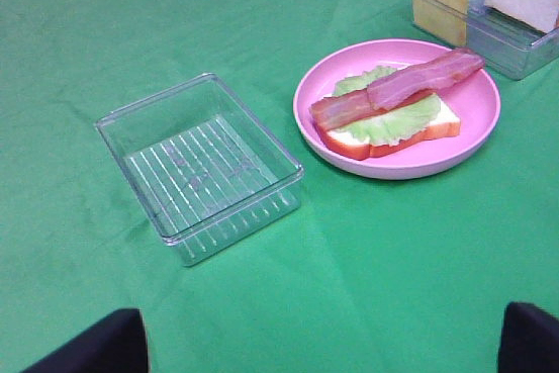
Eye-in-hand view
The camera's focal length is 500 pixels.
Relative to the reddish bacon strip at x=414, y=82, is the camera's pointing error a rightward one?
no
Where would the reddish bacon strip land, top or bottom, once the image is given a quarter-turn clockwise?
bottom
